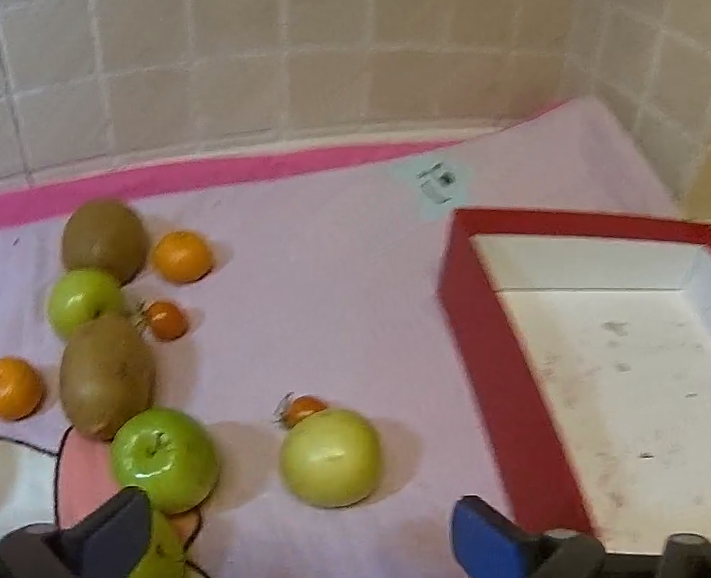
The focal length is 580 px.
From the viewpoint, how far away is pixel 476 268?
0.312m

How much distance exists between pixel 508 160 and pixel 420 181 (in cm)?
8.8

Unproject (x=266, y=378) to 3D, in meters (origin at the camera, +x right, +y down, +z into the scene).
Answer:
(-0.050, 0.050, 0.324)

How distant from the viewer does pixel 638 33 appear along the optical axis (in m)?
0.446

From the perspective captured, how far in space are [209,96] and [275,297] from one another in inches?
7.98

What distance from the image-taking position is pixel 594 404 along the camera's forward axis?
12.77 inches

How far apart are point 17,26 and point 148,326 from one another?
0.269 m

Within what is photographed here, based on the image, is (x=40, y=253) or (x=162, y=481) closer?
(x=162, y=481)

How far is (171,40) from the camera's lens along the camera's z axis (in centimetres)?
42.0

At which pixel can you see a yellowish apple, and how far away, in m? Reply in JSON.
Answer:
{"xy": [329, 456], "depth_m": 0.251}

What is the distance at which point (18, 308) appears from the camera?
351 mm

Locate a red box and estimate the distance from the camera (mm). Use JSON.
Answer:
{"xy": [481, 355], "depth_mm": 311}

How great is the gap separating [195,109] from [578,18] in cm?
38.6

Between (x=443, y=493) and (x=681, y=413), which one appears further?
(x=681, y=413)

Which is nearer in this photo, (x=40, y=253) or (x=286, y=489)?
(x=286, y=489)

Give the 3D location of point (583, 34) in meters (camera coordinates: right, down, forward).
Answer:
(0.232, -0.261, 0.514)

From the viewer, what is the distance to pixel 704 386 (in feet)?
1.124

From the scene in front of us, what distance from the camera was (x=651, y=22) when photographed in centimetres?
42.7

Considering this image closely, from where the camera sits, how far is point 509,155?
0.501 metres
